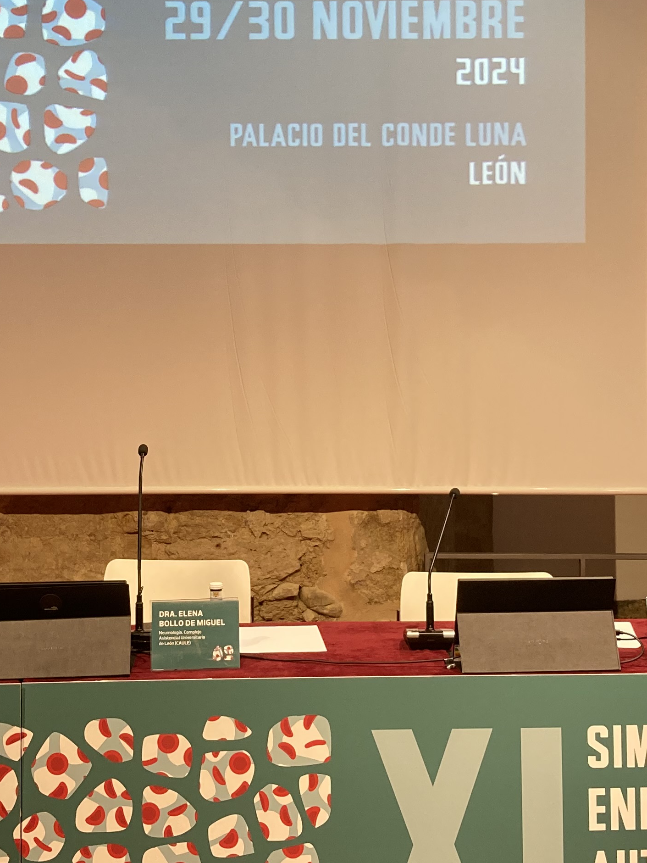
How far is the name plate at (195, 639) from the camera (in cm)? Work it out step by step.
Edges: (150, 634), (239, 634)
True size parallel to the image plane ≈ 16.7 cm
Size in the image = 239 − 150 = 89 px
Focal length ≈ 1210 px
Depth = focal length × true size ÷ size in the image = 1210 × 16.7 ÷ 89 = 227.0 cm
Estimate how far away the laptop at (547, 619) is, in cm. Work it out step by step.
Edges: (455, 627), (612, 622)
True size parallel to the image plane ≈ 29.5 cm
Size in the image = √((612 − 455)² + (627 − 622)²) = 157 px
Depth = focal length × true size ÷ size in the image = 1210 × 29.5 ÷ 157 = 227.4 cm
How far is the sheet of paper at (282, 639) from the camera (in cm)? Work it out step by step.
Edges: (239, 640), (323, 639)
True size parallel to the image plane ≈ 17.6 cm
Size in the image = √((323 − 239)² + (640 − 639)²) = 84 px
Depth = focal length × true size ÷ size in the image = 1210 × 17.6 ÷ 84 = 253.5 cm
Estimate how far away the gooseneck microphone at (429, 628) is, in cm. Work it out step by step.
Edges: (451, 488), (444, 650)
True size parallel to the image plane ≈ 33.1 cm
Size in the image = √((451 − 444)² + (650 − 488)²) = 162 px
Depth = focal length × true size ÷ size in the image = 1210 × 33.1 ÷ 162 = 247.2 cm
